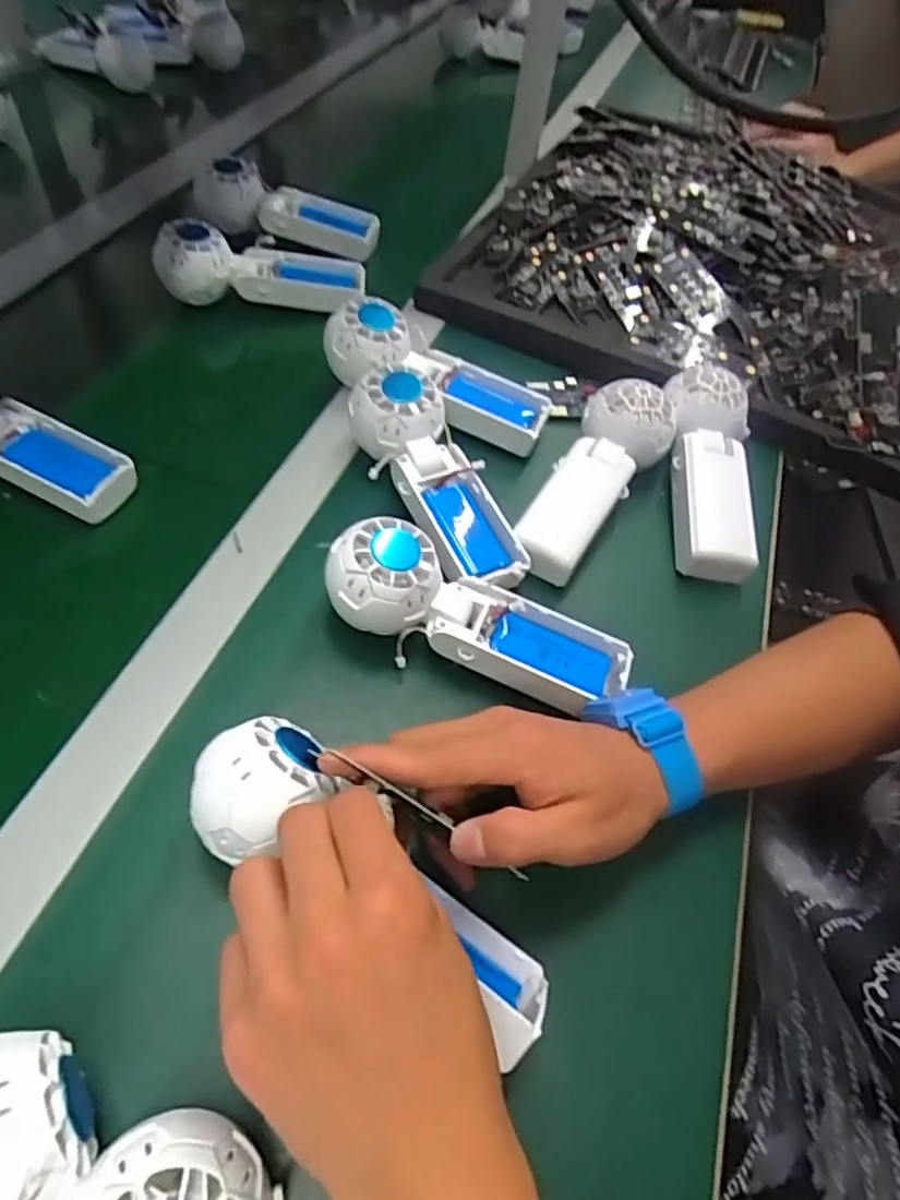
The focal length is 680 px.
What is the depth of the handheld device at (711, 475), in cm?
47.4
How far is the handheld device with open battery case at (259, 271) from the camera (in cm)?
58.3
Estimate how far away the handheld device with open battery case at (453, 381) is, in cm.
50.7
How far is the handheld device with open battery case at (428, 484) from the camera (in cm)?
44.7
